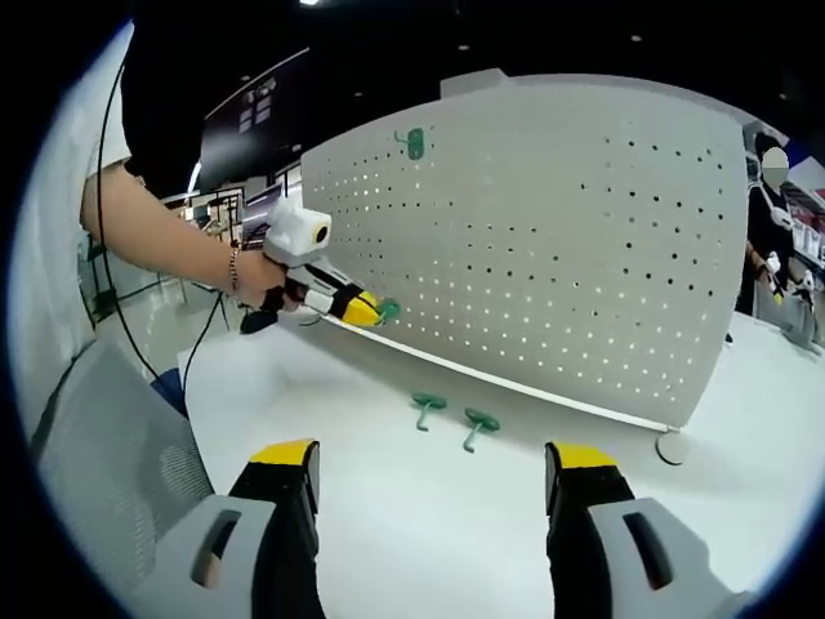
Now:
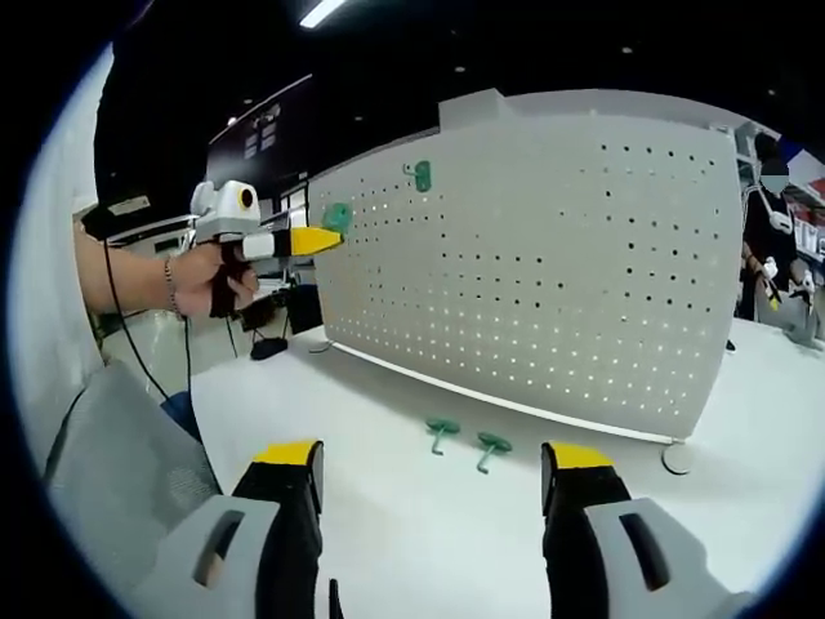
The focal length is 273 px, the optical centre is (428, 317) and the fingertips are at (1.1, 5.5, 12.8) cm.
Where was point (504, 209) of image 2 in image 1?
[499, 177]
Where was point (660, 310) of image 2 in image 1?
[660, 289]
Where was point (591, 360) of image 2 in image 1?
[585, 338]
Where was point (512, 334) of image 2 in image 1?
[504, 307]
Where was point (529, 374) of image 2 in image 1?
[520, 350]
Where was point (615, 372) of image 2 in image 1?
[611, 351]
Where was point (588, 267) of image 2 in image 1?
[585, 240]
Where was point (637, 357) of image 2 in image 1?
[634, 338]
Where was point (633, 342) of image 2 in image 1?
[631, 321]
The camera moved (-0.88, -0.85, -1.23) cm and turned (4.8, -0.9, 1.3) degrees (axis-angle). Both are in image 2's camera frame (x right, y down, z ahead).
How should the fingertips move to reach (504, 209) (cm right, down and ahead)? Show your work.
Same point in image 1: (499, 177)
Lens distortion: too large to triangulate
Estimated depth ≈ 28.9 cm
Right of the camera ≈ 8.8 cm
Down from the camera ≈ -12.4 cm
From the fingertips = (right, down, depth) - fingertips = (8.8, -12.4, 28.9) - (1.1, 5.5, 12.8) = (7.7, -17.9, 16.1) cm
Between the fingers? no
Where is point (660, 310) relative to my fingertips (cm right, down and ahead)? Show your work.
Same point in image 1: (660, 289)
Lens distortion: too large to triangulate
Estimated depth ≈ 20.9 cm
Right of the camera ≈ 24.3 cm
Down from the camera ≈ -0.7 cm
From the fingertips = (right, down, depth) - fingertips = (24.3, -0.7, 20.9) - (1.1, 5.5, 12.8) = (23.2, -6.2, 8.1) cm
Between the fingers? no
